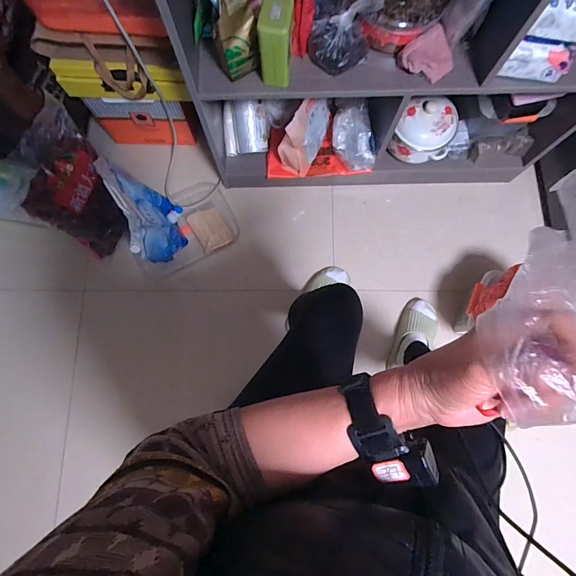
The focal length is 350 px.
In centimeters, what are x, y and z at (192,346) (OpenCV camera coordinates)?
(-30.4, 18.8, 110.3)

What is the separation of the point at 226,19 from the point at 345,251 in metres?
0.685

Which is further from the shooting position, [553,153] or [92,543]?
[553,153]

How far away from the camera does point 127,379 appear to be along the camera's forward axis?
1.062 metres

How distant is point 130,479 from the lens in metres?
0.261

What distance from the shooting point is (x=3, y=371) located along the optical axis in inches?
41.30

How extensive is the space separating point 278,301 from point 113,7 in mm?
837

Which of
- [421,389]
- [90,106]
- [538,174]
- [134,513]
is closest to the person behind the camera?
[134,513]

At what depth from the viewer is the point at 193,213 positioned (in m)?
1.089

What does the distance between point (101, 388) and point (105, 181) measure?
24.29 inches

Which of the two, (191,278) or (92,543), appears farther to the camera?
(191,278)

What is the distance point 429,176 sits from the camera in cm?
109.4

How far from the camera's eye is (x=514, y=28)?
63.2 cm

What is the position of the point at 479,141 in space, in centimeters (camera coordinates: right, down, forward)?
(56.4, -43.0, 101.5)

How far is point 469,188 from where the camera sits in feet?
3.831

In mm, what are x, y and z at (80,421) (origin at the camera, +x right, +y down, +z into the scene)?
(-614, 395, 1024)

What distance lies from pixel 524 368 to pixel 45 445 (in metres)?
1.410

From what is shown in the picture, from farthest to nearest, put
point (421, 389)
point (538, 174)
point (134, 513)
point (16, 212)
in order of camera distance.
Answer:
point (538, 174), point (16, 212), point (421, 389), point (134, 513)

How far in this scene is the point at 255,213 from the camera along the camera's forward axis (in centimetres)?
114.2

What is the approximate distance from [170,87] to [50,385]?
1.006 meters

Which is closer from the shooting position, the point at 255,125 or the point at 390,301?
the point at 255,125

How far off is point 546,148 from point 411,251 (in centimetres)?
45.1

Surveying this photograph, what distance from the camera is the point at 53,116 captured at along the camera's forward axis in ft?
2.823
